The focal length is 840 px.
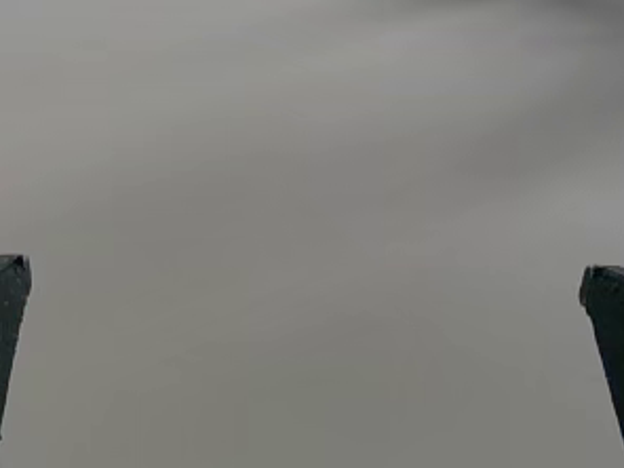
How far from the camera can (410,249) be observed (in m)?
0.287

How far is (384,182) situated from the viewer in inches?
12.69

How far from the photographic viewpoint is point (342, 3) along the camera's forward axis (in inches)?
18.43

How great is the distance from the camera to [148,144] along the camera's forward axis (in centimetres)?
35.0

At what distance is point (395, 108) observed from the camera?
370 mm

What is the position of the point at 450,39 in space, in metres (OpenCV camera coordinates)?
(0.069, -0.098, 0.425)

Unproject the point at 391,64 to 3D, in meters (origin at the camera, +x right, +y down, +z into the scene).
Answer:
(0.037, -0.082, 0.405)

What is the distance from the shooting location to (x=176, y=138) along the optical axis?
1.162 ft

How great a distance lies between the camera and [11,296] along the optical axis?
95 mm

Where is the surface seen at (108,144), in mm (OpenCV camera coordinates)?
(-87, -38, 352)

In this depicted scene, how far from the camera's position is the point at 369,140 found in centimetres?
34.8

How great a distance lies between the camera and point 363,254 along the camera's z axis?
0.937 feet
